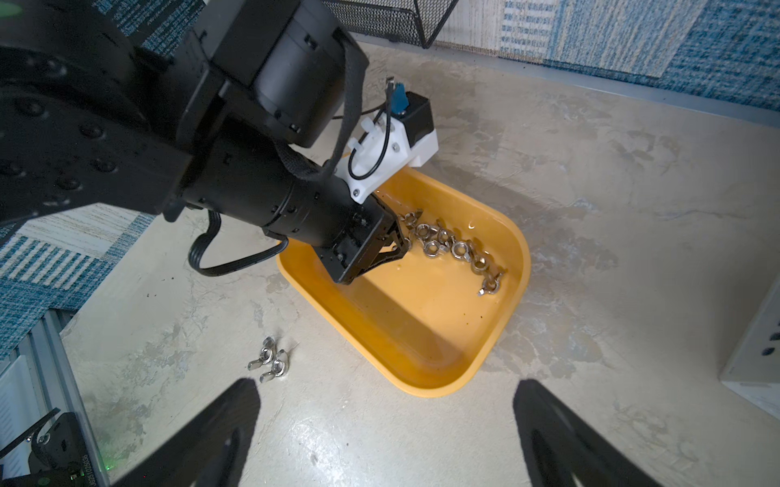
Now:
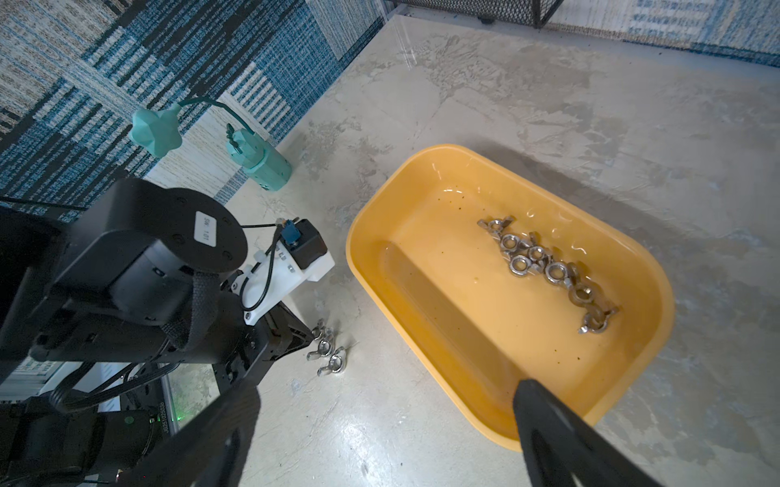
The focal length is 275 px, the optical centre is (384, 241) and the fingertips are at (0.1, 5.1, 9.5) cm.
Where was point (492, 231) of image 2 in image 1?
[409, 223]
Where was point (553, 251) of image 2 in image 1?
[455, 232]
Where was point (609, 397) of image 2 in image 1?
[491, 338]
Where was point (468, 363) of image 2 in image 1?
[397, 340]
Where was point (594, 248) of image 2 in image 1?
[484, 226]
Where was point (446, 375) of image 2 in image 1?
[379, 355]
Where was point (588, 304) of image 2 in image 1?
[483, 272]
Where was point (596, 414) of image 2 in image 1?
[484, 353]
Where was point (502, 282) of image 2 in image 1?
[419, 265]
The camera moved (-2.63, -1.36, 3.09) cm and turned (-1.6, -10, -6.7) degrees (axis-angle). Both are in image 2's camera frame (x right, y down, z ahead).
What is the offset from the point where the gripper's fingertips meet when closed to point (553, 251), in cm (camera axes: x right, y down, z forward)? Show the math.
Match in image 1: (455, 232)
Lens distortion: small
With the camera's turn undone = (455, 232) rotated by (1.6, 10, 6.7) degrees = (510, 235)
Disparity in x = 510 - 553 = -43 px
Pixels from centre = 510 - 384 = 126 px
Depth = (focal length * move right - pixels from centre * move ahead) / disparity = (275 * (-2.63) - 126 * 3.09) / (-43) = (-723.25 - 389.34) / (-43) = -1112.59 / (-43) = 25.9 cm
Right of the camera: about 16.1 cm
Down from the camera: about 0.9 cm
Offset = (right, down, depth) - fingertips = (16.1, 0.9, 25.9) - (0.1, 5.1, 9.5) = (16.0, -4.2, 16.4) cm
Would closing now pinch that exact spot? no
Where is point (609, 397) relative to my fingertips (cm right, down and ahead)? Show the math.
Match in image 1: (491, 338)
Lens distortion: small
With the camera's turn undone = (491, 338) rotated by (1.6, 10, 6.7) degrees = (536, 353)
Disparity in x = 536 - 609 = -73 px
Pixels from centre = 536 - 384 = 152 px
Depth = (focal length * move right - pixels from centre * move ahead) / disparity = (275 * (-2.63) - 152 * 3.09) / (-73) = (-723.25 - 469.68) / (-73) = -1192.93 / (-73) = 16.3 cm
Right of the camera: about 13.4 cm
Down from the camera: about 8.7 cm
Offset = (right, down, depth) - fingertips = (13.4, 8.7, 16.3) - (0.1, 5.1, 9.5) = (13.3, 3.6, 6.8) cm
Would closing now pinch that exact spot? no
